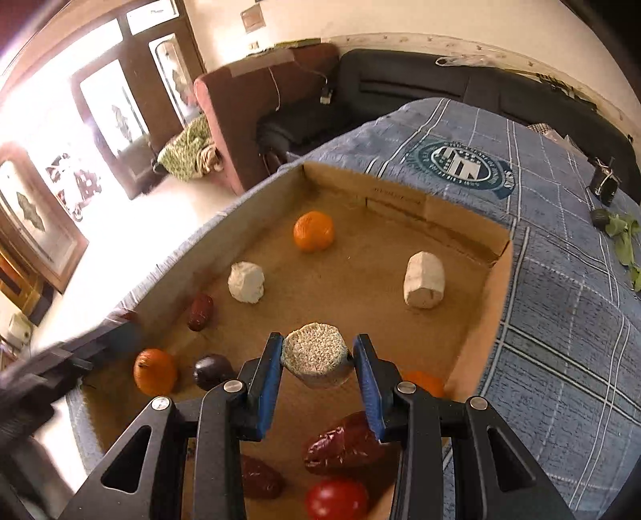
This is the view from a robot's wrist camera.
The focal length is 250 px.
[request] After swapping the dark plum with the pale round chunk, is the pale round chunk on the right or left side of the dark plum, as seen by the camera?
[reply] left
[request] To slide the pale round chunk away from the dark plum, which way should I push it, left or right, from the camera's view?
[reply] right
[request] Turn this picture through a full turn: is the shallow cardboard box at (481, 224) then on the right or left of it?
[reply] right
